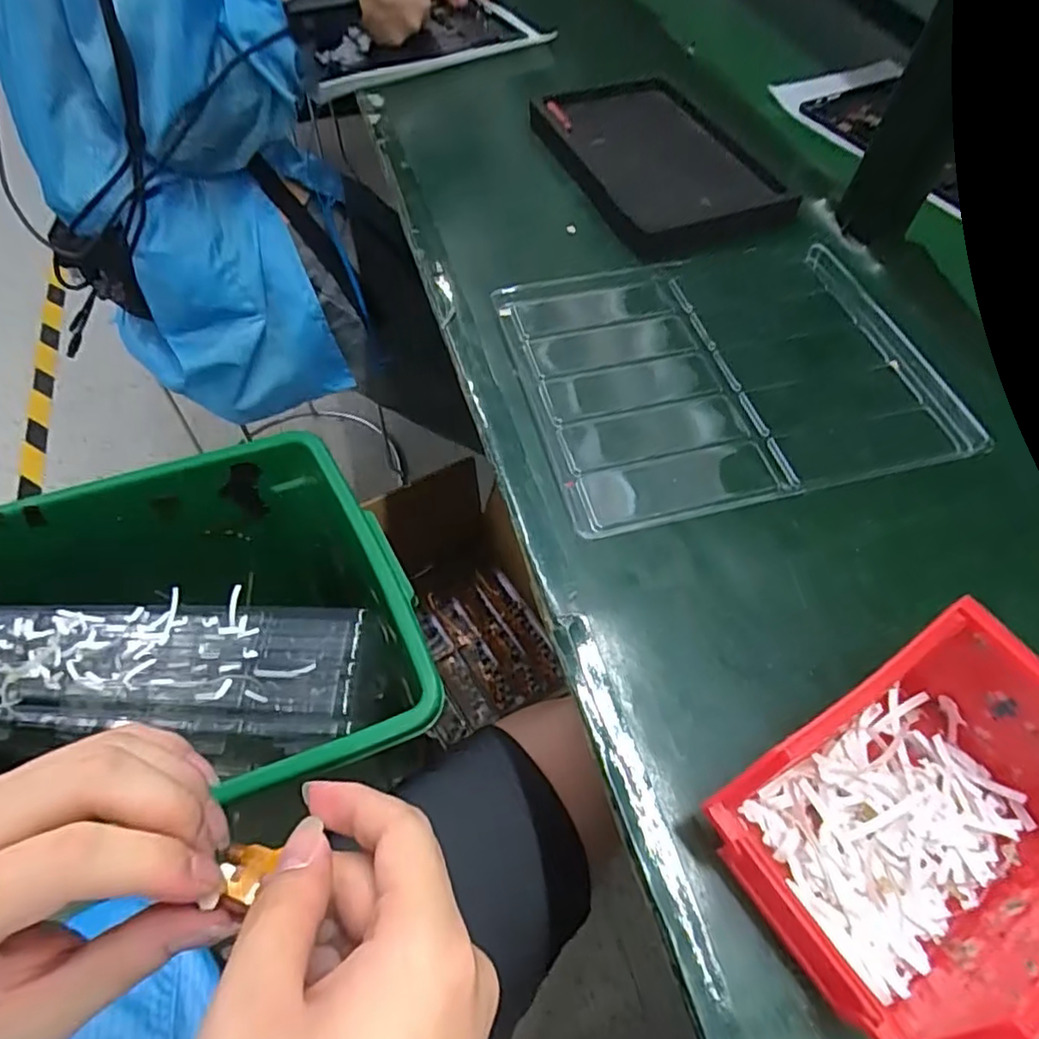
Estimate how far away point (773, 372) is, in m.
0.443
